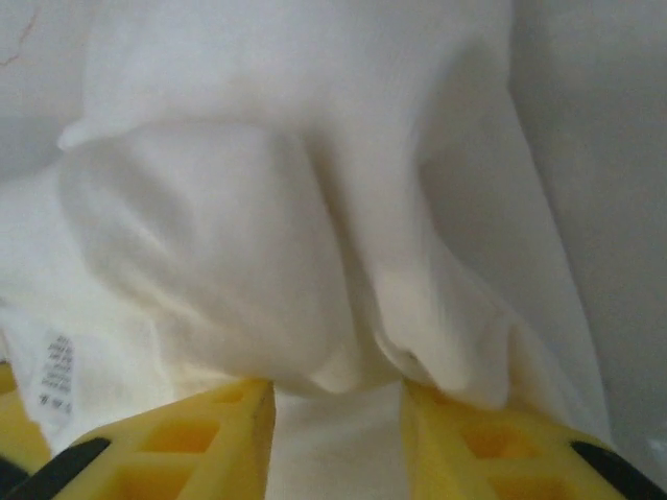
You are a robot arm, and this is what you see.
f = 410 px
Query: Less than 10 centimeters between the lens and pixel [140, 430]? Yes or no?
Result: Yes.
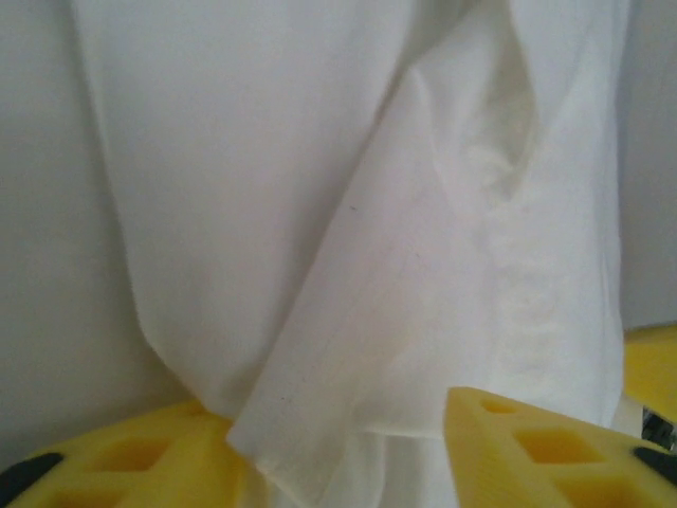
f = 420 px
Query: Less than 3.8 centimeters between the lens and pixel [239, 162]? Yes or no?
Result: No.
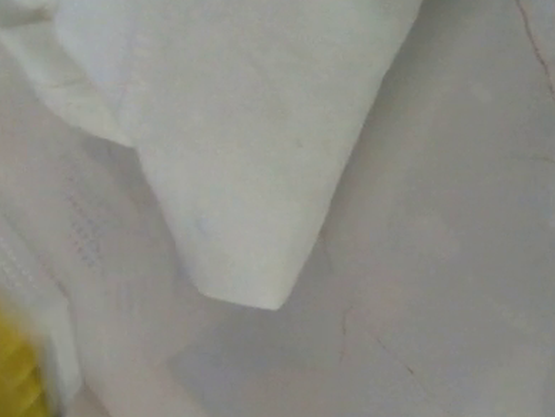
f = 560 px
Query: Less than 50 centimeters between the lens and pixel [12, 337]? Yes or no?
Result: Yes.
